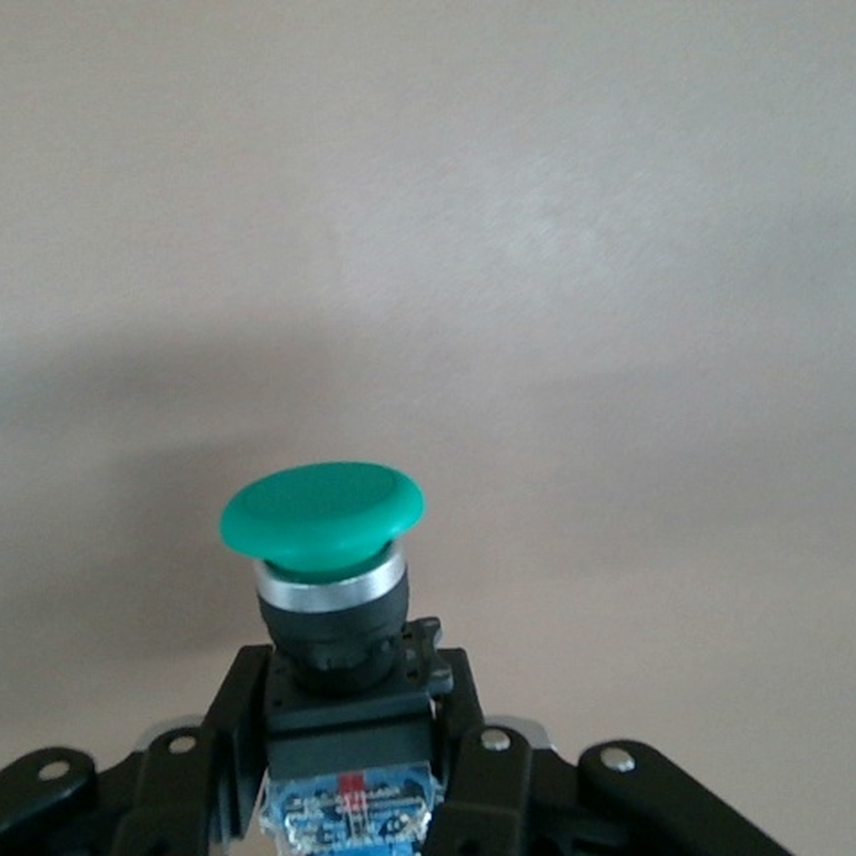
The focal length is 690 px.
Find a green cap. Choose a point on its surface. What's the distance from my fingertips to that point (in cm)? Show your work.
Where the fingertips would meet: at (352, 682), depth: about 16.4 cm
Green cap: at (316, 518), depth: about 12.8 cm
Forward = object depth - fingertip depth = 12.8 - 16.4 = -3.6 cm
Right of the fingertips: about -0.4 cm
Down from the fingertips: about -4.4 cm
Total distance = sqrt(forward^2 + right^2 + down^2) = sqrt((-3.6)^2 + (-0.4)^2 + (-4.4)^2) = 5.7 cm
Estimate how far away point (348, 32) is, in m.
0.24
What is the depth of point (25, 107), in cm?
23.9
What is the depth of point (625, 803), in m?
0.10
